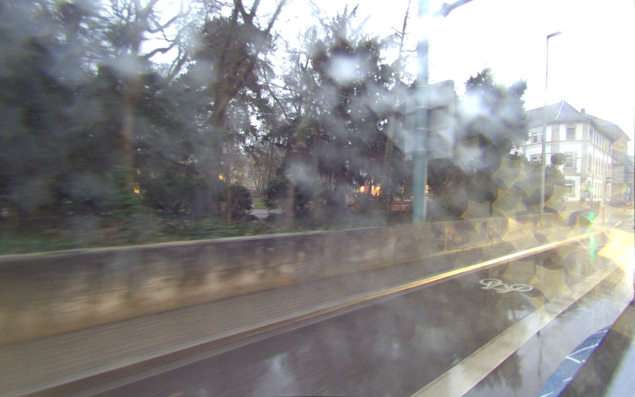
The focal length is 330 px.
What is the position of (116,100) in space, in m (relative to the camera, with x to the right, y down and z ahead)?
(-3.39, -1.57, 5.68)

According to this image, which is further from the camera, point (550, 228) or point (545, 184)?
point (545, 184)

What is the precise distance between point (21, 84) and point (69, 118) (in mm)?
1315

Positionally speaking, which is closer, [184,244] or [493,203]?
[184,244]

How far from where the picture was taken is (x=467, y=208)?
1215 centimetres

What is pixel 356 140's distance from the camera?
1258 centimetres

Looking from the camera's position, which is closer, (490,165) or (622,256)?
(622,256)

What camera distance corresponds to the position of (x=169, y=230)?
8258 mm

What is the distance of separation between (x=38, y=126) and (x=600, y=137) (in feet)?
219

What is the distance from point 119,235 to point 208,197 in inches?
265

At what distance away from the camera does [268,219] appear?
1478 centimetres

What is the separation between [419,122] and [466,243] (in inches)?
137

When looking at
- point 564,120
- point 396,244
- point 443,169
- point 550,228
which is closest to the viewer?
point 396,244

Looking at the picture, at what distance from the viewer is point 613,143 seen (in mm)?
57920

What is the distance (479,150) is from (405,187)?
3.40m

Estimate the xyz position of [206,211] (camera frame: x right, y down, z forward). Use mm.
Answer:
(-4025, 610, 12356)

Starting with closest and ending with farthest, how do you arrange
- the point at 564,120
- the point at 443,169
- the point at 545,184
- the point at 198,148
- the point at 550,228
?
the point at 198,148
the point at 443,169
the point at 550,228
the point at 545,184
the point at 564,120

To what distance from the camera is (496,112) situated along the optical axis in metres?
13.7

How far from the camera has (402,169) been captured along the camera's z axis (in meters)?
14.9

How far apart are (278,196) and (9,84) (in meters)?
9.75

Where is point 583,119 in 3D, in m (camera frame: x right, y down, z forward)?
(37.82, -10.08, 45.91)

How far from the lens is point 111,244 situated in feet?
17.3

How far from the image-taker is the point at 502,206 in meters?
14.9
